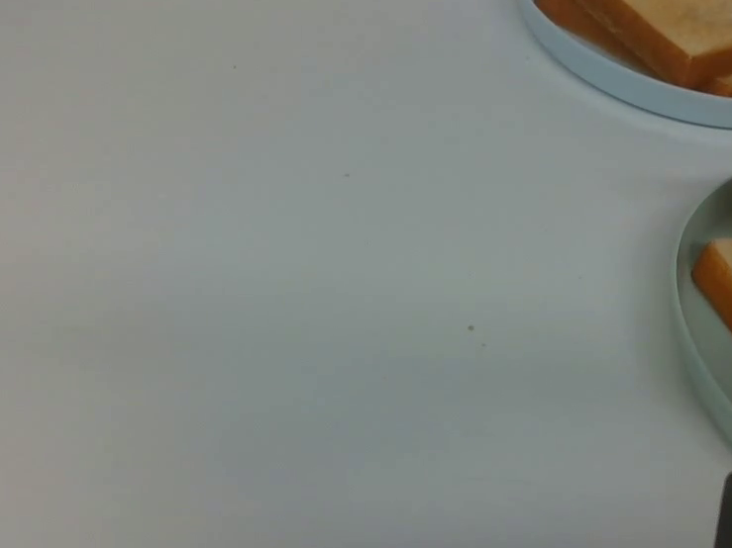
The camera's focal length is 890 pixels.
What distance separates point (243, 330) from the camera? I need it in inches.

Roughly 11.2 inches from the viewpoint.

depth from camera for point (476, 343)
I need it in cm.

I'd say 28.8 centimetres.

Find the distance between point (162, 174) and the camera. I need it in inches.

Around 13.1 inches.

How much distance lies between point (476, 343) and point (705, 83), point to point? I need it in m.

0.176 metres

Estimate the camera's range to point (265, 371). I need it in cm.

It's 27.4 centimetres away.

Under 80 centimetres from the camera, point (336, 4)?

yes

